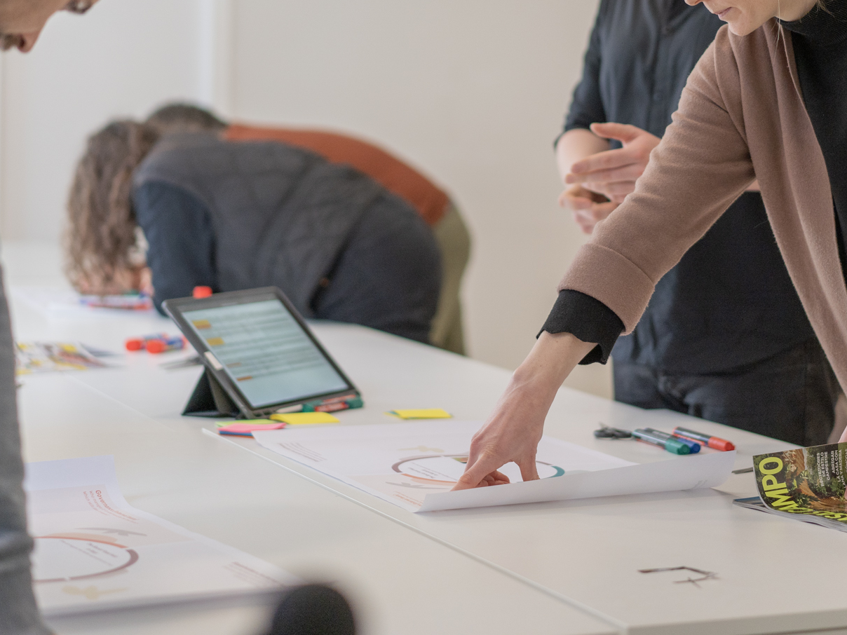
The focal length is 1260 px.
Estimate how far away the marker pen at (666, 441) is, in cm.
152.2
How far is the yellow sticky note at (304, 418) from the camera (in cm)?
162.1
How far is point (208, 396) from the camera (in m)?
1.640
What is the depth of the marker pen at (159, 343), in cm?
216.2
